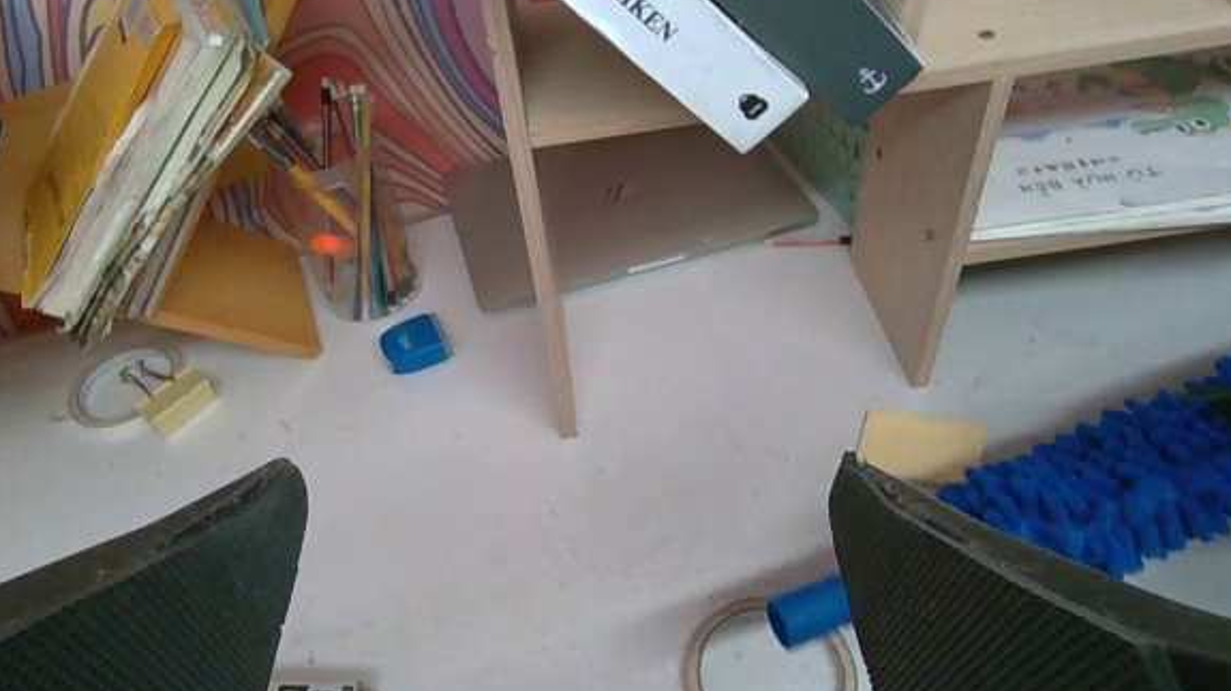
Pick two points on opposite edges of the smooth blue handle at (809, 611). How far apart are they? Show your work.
Physical size ≈ 2.2 cm
Opposite edges: (800, 589), (820, 637)
Size in pixels = √((820 − 800)² + (637 − 589)²) = 52 px
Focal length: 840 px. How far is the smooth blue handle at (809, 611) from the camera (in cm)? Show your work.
Distance from the camera = focal length × physical size / size in pixels = 840 × 2.2 / 52 = 35.5 cm
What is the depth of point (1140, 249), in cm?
66.5
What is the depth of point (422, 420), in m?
0.631
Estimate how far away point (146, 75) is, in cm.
48.1
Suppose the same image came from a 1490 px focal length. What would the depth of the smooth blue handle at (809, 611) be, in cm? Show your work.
Distance from the camera = focal length × physical size / size in pixels = 1490 × 2.2 / 52 = 63.0 cm
